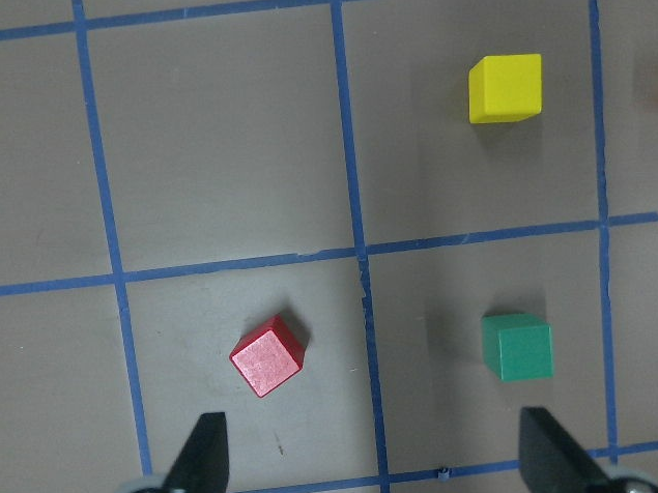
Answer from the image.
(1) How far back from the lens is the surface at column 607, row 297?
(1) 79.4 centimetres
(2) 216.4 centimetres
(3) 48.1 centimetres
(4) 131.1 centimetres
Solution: (3)
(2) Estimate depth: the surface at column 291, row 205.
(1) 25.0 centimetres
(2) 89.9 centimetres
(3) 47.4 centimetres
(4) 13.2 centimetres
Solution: (3)
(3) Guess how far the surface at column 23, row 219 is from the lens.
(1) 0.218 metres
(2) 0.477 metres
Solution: (2)
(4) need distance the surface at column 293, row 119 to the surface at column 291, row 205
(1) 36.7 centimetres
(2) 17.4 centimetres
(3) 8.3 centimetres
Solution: (3)
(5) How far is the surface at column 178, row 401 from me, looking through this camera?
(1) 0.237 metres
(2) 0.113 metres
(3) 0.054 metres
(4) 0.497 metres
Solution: (4)
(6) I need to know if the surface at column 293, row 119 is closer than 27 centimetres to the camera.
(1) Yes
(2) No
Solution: (2)
